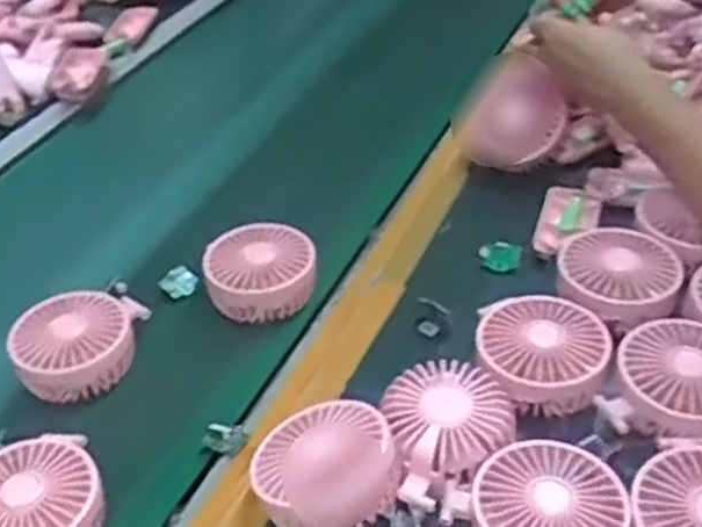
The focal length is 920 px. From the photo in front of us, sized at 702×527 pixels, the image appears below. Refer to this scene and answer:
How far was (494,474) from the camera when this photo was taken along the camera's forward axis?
54.8cm

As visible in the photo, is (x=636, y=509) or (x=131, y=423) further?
(x=131, y=423)

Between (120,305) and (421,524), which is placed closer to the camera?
(421,524)

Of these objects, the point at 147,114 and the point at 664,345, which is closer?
the point at 664,345

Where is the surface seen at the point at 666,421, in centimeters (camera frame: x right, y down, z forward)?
(19.9, 10.0, 58.7)

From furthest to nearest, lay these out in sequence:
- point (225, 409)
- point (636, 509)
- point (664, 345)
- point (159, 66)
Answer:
1. point (159, 66)
2. point (225, 409)
3. point (664, 345)
4. point (636, 509)

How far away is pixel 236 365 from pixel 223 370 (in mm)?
11

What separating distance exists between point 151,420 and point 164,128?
0.964 meters

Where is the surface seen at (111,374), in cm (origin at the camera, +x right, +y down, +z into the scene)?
(-17.6, 8.2, 67.3)

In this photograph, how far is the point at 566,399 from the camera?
620mm

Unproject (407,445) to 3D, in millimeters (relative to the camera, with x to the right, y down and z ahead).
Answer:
(35, 112, 569)

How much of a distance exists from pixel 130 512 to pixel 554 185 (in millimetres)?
450

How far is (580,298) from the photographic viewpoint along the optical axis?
0.670m

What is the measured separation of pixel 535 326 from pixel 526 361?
0.027 meters

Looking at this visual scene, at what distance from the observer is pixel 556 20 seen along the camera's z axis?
0.807 m

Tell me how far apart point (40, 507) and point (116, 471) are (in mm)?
103

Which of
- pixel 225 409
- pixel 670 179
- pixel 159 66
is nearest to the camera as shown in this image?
pixel 225 409

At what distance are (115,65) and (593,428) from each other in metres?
0.764

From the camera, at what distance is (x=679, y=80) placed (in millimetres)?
831

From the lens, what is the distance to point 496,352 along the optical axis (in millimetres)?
611

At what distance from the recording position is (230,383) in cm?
69.8

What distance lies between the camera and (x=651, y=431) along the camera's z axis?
595 millimetres

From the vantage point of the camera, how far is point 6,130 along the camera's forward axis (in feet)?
3.334
